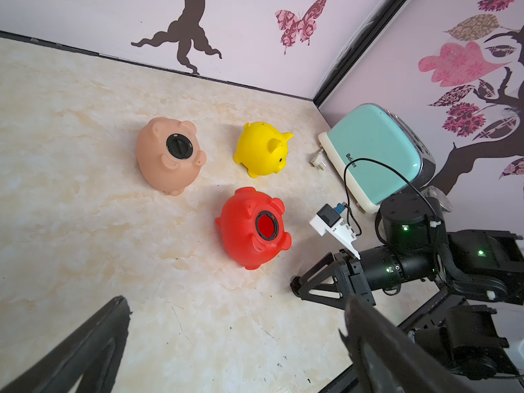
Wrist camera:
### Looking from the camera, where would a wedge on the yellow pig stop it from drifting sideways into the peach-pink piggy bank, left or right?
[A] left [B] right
[A] left

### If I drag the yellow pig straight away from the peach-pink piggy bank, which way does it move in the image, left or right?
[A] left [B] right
[B] right

